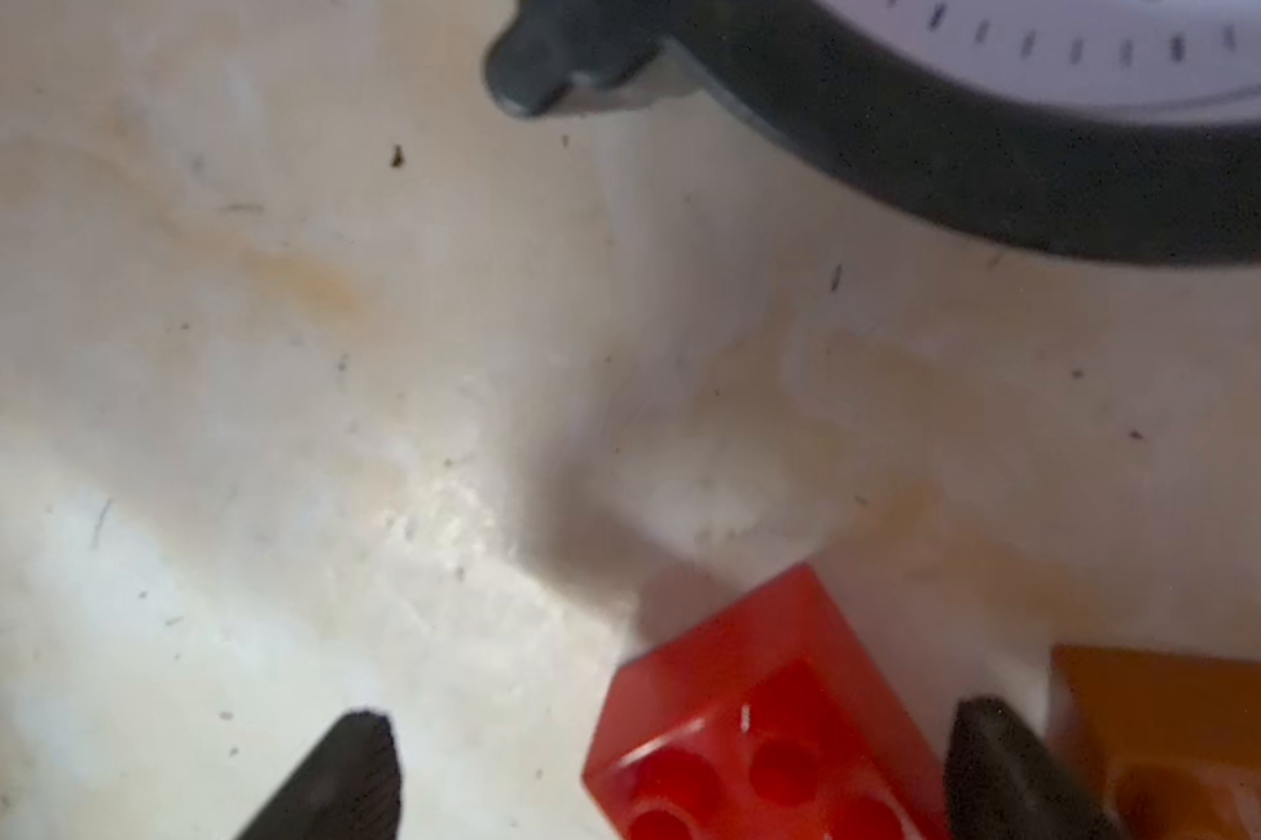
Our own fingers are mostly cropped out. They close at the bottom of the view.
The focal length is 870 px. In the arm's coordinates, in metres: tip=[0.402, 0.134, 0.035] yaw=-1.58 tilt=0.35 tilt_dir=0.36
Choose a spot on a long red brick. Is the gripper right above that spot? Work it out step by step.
Long red brick: at (782, 832)
Spot straight below the gripper: (668, 757)
Error right in the picture: about 0.013 m
Error up in the picture: about -0.007 m
Picture right, in the arm's axes = (cos(yaw), sin(yaw)) = (cos(-1.58), sin(-1.58)) = (-0.009, -1.000)
Picture up, in the arm's axes = (-sin(yaw), cos(yaw)) = (1.000, -0.009)
Move = error right * picture right + error up * picture up = 0.013 * (-0.009, -1.000) + (-0.007) * (1.000, -0.009) = (-0.007, -0.013) m
New position = tip + move = (0.402, 0.134) + (-0.007, -0.013) = (0.395, 0.121) m
Distance to move = sqrt((-0.007)^2 + (-0.013)^2) = 0.015 m
Lined up (within 0.02 m)? 0.015 < 0.02, so yes
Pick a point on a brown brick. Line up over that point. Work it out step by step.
Brown brick: at (1255, 805)
Spot straight below the gripper: (668, 757)
Error right in the picture: about 0.061 m
Error up in the picture: about 0.003 m
Picture right, in the arm's axes = (cos(yaw), sin(yaw)) = (cos(-1.58), sin(-1.58)) = (-0.009, -1.000)
Picture up, in the arm's axes = (-sin(yaw), cos(yaw)) = (1.000, -0.009)
Move = error right * picture right + error up * picture up = 0.061 * (-0.009, -1.000) + 0.003 * (1.000, -0.009) = (0.002, -0.061) m
New position = tip + move = (0.402, 0.134) + (0.002, -0.061) = (0.404, 0.073) m
Distance to move = sqrt(0.002^2 + (-0.061)^2) = 0.061 m
Lined up to begin with (within 0.02 m)? 0.061 >= 0.02, so no
